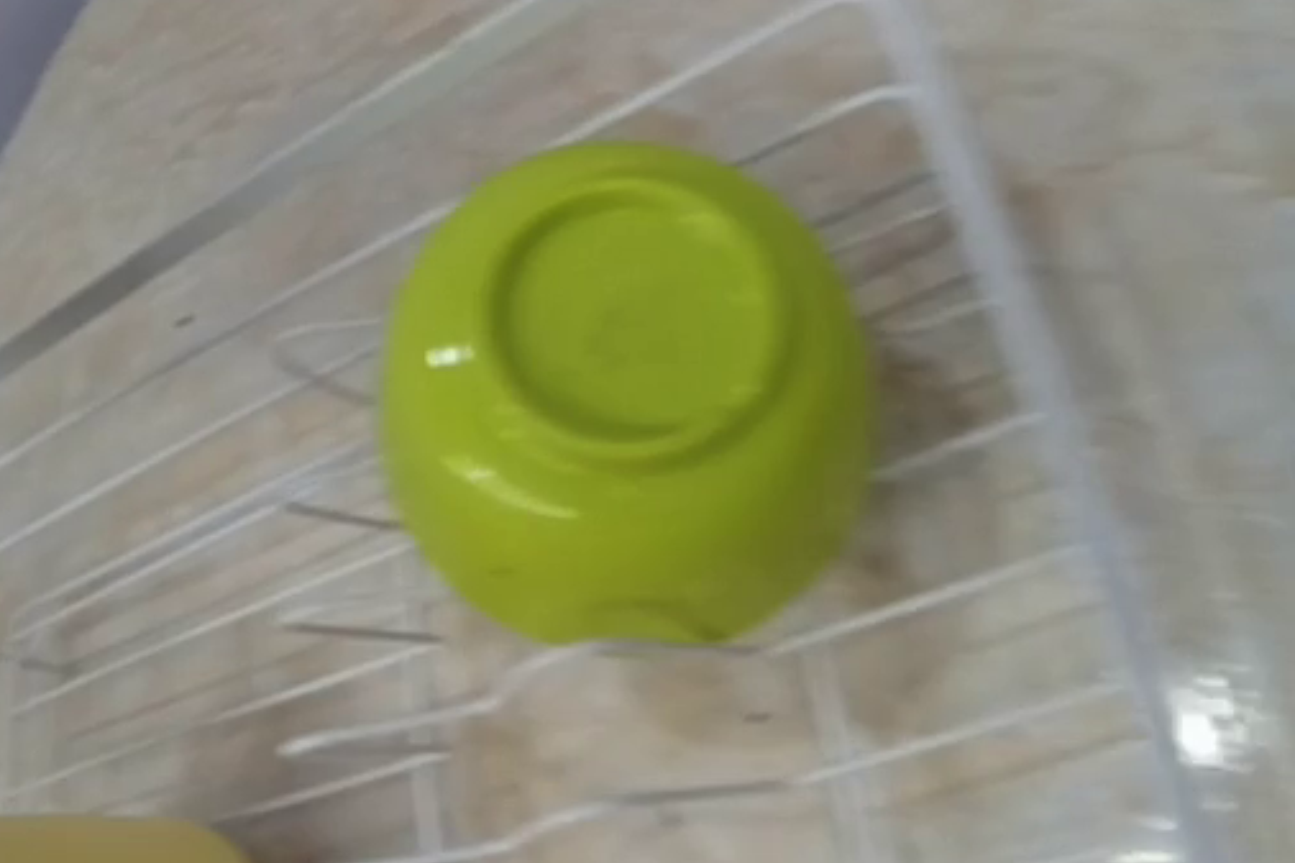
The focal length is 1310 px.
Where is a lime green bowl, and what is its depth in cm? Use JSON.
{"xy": [628, 372], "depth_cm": 24.2}
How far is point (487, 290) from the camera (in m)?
0.25
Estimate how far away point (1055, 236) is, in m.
0.31
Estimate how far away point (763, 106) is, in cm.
38.2
